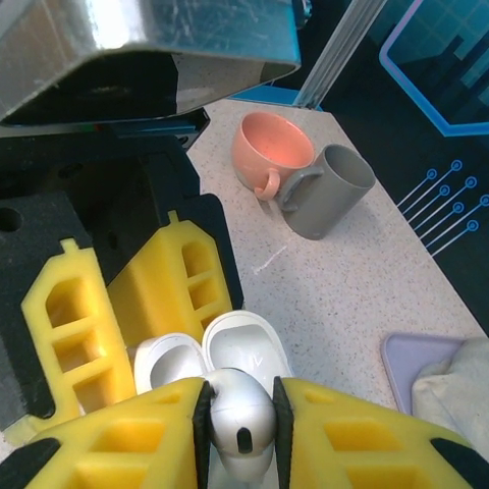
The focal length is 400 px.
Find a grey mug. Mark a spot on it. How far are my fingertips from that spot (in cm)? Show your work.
Where the fingertips would meet: at (241, 396), depth ≈ 9.3 cm
Grey mug: at (321, 193), depth ≈ 51.3 cm
Ahead = object depth − fingertip depth = 51.3 − 9.3 = 42.0 cm
Right of the fingertips ≈ 10.9 cm
Down from the fingertips ≈ -10.6 cm
Straight-line distance = √(ahead² + right² + down²) = √(42.0² + 10.9² + (-10.6)²) = 44.7 cm
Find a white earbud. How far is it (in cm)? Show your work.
Pixel: (241, 412)
Edges: (212, 427), (275, 421)
Apparent size = √((275 − 212)² + (427 − 421)²) = 63 px
Real size ≈ 1.3 cm
Depth = focal length × real size ÷ apparent size = 400 × 1.3 ÷ 63 = 8.3 cm
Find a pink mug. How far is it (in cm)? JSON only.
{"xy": [271, 148], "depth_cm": 60.7}
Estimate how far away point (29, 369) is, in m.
0.083
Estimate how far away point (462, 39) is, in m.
0.621
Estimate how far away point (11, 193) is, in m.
0.095
